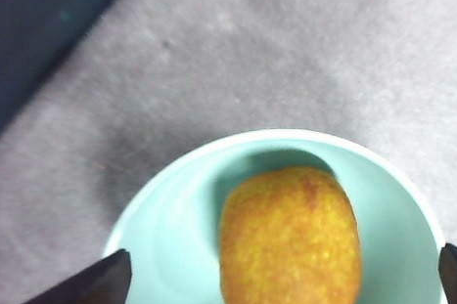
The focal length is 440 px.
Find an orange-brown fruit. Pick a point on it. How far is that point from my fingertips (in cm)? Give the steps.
Where the fingertips would meet: pixel (290, 258), depth ≈ 12.3 cm
Orange-brown fruit: pixel (290, 252), depth ≈ 16.0 cm
Forward = object depth − fingertip depth = 16.0 − 12.3 = 3.7 cm
Right of the fingertips ≈ 0.0 cm
Down from the fingertips ≈ 0.7 cm
Total distance = √(forward² + right² + down²) = √(3.7² + 0.0² + 0.7²) = 3.8 cm
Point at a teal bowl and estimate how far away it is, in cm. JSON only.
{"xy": [173, 240], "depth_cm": 18.7}
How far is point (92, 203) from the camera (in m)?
0.196
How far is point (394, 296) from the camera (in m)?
0.179
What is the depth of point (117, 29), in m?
0.181
